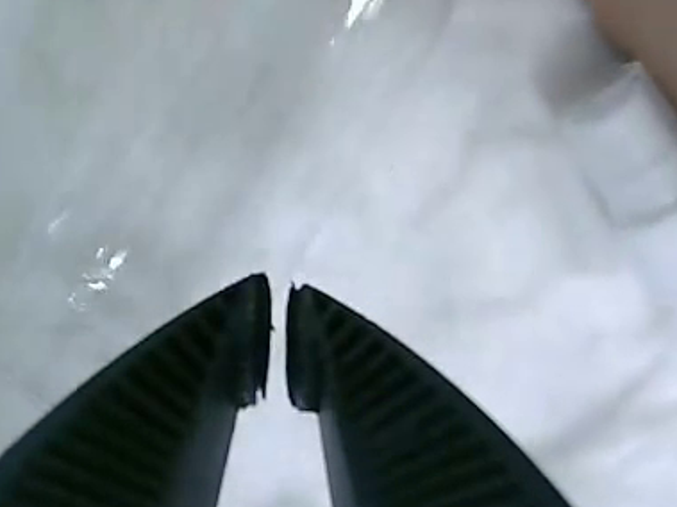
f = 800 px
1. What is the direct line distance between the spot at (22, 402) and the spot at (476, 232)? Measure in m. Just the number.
0.096
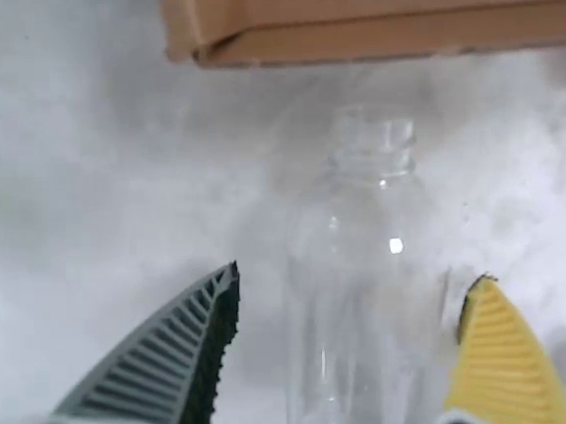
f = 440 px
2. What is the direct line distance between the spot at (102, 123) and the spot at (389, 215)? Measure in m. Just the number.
0.086
